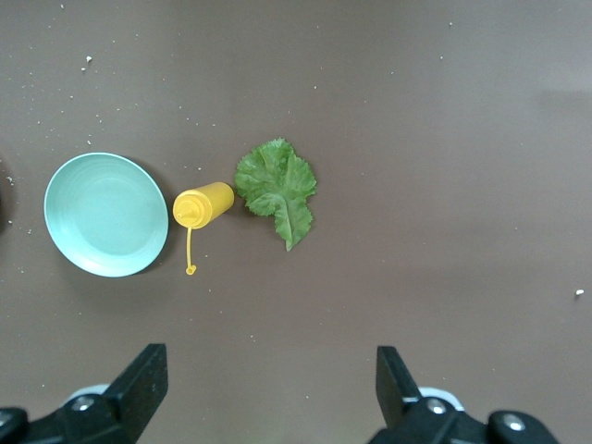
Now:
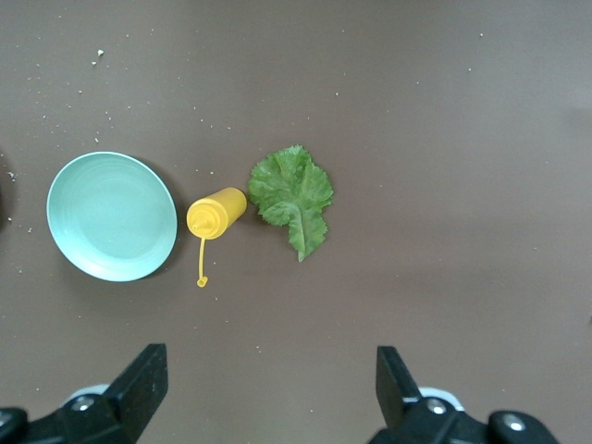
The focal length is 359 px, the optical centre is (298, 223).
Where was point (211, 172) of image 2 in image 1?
[199, 168]
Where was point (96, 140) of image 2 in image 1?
[88, 142]
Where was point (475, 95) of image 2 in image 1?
[449, 82]
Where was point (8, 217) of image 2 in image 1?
[9, 220]
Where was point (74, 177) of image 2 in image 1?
[69, 178]
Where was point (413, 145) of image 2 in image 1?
[391, 133]
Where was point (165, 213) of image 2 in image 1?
[156, 209]
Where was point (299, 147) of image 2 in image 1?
[281, 140]
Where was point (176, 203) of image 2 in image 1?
[166, 200]
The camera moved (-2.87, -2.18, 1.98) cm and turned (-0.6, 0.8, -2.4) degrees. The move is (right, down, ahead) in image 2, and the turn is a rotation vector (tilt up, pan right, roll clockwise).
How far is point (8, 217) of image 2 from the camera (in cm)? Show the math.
In image 1: (9, 220)
Lens distortion: small
Without the rotation = (9, 220) rotated by (0.6, -0.8, 2.4) degrees = (1, 204)
Parallax in y = 204 - 217 = -13 px
Pixels from centre = 204 - 223 = -19 px
Depth = (focal length · move down - pixels from centre · move ahead) / parallax = (359 · (-2.18) - (-19) · 1.98) / (-13) = (-782.62 - (-37.62)) / (-13) = -745 / (-13) = 57.3 cm
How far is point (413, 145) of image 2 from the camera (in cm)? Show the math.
In image 1: (391, 133)
Lens distortion: small
Without the rotation = (391, 133) rotated by (0.6, -0.8, 2.4) degrees = (390, 133)
Parallax in x = 390 - 413 = -23 px
Pixels from centre = 390 - 298 = 92 px
Depth = (focal length · move right - pixels from centre · move ahead) / parallax = (359 · (-2.87) - 92 · 1.98) / (-23) = (-1030.33 - 182.16) / (-23) = -1212.49 / (-23) = 52.7 cm
